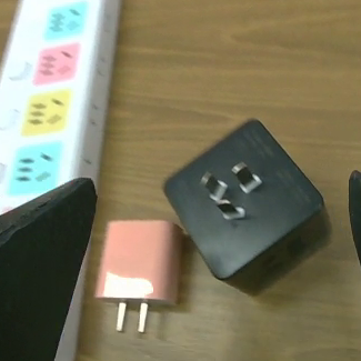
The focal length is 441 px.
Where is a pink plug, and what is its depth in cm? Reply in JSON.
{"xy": [139, 262], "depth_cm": 23.1}
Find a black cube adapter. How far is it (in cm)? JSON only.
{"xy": [250, 204], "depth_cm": 19.8}
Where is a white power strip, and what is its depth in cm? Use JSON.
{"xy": [55, 138], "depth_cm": 28.5}
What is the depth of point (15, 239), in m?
0.098
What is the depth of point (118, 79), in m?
0.336
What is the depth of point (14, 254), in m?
0.098
